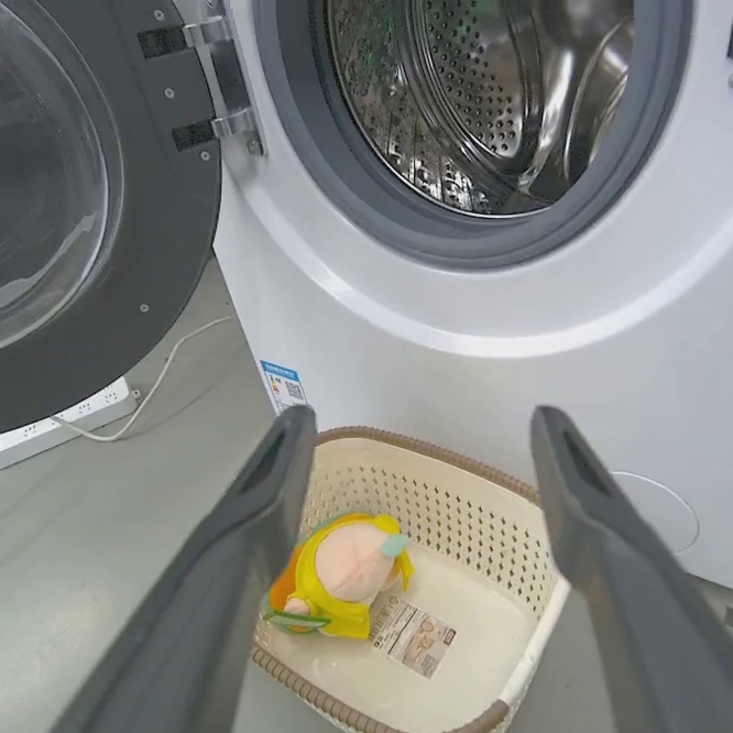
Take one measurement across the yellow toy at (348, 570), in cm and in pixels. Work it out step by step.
Physical size ~ 12.9 cm
Endpoints: (301, 632), (390, 516)
Apparent size = sqrt((390 - 301)**2 + (632 - 516)**2) = 146 px
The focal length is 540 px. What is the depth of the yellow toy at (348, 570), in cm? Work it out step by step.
Depth = focal length * physical size / apparent size = 540 * 12.9 / 146 = 47.7 cm
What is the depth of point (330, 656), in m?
0.52
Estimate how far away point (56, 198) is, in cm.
42.1
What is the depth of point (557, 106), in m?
0.70
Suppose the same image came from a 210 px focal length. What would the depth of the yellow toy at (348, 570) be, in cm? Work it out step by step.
Depth = focal length * physical size / apparent size = 210 * 12.9 / 146 = 18.6 cm
